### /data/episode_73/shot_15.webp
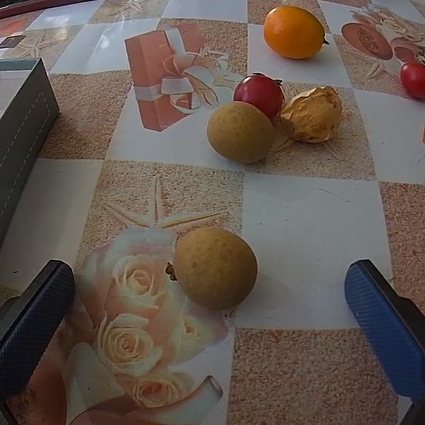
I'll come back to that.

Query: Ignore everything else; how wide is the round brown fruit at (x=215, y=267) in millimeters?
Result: 28 millimeters
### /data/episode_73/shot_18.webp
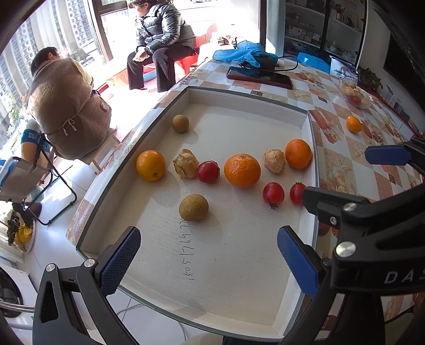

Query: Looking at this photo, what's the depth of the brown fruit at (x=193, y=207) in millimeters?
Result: 144 millimeters
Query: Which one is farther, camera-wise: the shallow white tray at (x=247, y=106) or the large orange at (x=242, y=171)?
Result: the shallow white tray
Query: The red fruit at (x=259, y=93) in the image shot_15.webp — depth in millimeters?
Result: 141 millimeters
